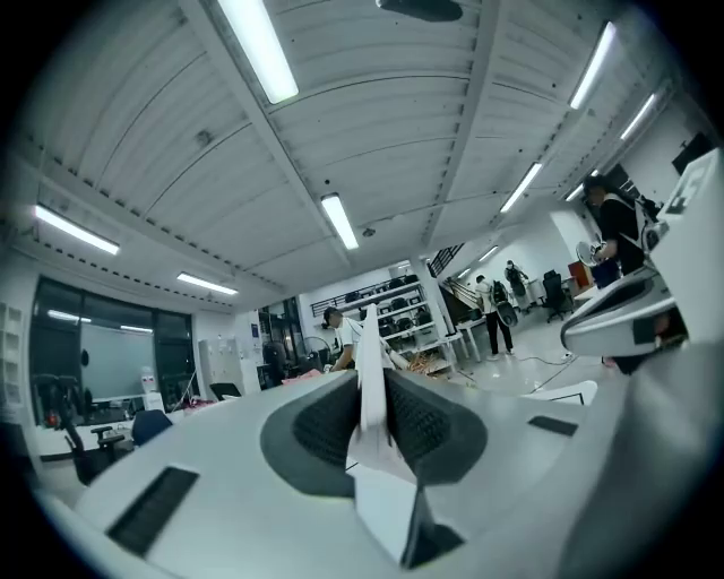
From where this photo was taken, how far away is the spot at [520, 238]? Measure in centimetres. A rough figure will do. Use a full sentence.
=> The spot at [520, 238] is at a depth of 355 cm.
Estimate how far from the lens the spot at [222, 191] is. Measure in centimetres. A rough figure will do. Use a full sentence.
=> The camera sees the spot at [222, 191] at a depth of 133 cm.
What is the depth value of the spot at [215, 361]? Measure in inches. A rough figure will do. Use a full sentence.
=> In this image, the depth of the spot at [215, 361] is roughly 110 in.
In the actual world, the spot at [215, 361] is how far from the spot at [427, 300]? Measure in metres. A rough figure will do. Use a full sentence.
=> In the real scene, the spot at [215, 361] and the spot at [427, 300] are separated by 4.66 m, point to point.
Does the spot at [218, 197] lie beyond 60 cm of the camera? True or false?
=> true
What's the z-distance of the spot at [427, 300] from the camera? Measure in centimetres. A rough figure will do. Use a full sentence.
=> Seen from the camera, the spot at [427, 300] lies at a depth of 335 cm.
